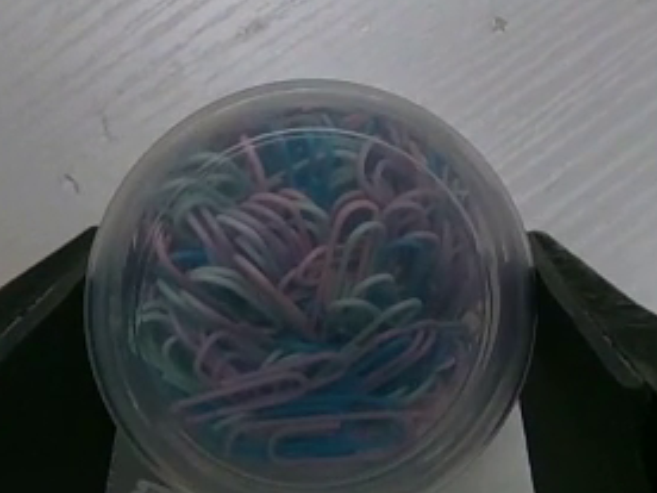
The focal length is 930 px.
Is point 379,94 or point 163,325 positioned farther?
point 379,94

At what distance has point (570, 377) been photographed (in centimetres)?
10.7

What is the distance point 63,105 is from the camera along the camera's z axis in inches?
6.70

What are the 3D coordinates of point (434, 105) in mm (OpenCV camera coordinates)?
(20, -26, 172)

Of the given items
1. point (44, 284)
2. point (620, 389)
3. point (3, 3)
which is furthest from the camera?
point (3, 3)

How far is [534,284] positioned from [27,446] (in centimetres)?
6.7

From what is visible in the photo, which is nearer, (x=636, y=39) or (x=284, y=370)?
(x=284, y=370)

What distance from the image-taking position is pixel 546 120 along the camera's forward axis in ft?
0.571

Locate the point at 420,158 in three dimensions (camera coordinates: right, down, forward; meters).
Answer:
(0.013, -0.013, 0.131)

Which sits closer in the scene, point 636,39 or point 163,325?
point 163,325

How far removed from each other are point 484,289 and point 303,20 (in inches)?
2.67

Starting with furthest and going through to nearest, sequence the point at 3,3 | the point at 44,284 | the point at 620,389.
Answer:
the point at 3,3 → the point at 44,284 → the point at 620,389

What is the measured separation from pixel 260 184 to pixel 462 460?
0.154 ft

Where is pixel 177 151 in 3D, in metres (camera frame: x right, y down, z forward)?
(-0.021, -0.014, 0.132)

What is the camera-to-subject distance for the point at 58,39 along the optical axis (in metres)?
0.169

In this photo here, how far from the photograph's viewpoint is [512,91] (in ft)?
0.568

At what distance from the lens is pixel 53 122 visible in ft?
0.559

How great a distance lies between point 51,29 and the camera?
169 mm

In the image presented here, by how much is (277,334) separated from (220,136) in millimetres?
29

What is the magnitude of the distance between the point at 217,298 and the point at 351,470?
0.029 metres

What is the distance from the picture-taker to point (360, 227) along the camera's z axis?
0.129 metres

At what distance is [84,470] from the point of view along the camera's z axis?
12.6cm

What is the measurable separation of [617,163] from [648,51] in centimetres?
2.2
